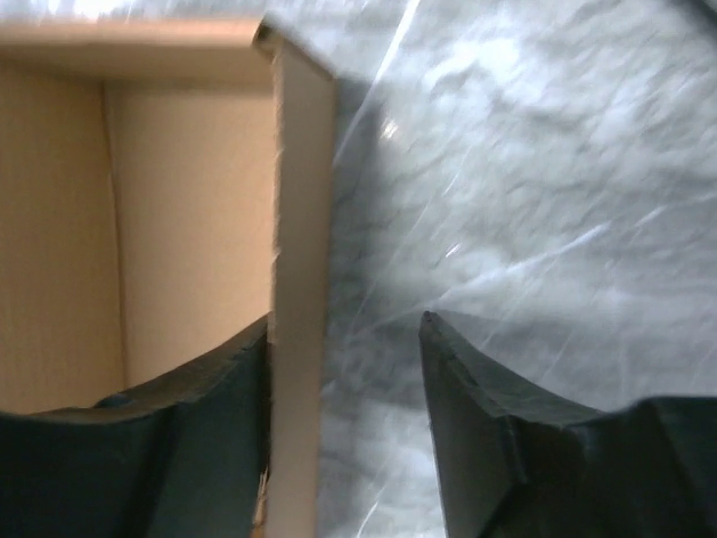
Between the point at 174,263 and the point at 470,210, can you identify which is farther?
the point at 174,263

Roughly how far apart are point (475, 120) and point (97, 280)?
0.15 metres

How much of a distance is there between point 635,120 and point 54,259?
0.19 m

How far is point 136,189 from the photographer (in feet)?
0.57

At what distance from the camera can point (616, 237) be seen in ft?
0.43

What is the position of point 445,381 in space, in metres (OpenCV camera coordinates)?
(0.019, 0.025, 0.100)

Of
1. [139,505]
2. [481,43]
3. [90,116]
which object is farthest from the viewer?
[90,116]

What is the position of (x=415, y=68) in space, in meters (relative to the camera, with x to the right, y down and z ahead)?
(0.018, -0.062, 0.138)

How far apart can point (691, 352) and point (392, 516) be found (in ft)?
0.39

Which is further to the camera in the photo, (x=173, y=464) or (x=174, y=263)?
(x=174, y=263)

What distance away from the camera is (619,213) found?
0.13 meters

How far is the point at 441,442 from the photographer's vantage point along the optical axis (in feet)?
0.35

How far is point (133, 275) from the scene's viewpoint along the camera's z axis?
18.0 centimetres

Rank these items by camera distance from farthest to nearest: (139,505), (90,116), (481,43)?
(90,116) > (481,43) > (139,505)

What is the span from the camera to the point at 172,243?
17.3 cm

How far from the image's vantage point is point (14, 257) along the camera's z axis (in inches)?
5.67

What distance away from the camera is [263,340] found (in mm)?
120

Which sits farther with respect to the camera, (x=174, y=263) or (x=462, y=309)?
(x=174, y=263)

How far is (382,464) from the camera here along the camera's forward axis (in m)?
0.17

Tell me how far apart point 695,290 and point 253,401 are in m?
0.13

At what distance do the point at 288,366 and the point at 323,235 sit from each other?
0.145 feet

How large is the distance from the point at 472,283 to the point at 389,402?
0.176 feet

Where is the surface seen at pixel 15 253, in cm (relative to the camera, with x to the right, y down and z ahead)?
(-11.0, -0.5, 14.4)
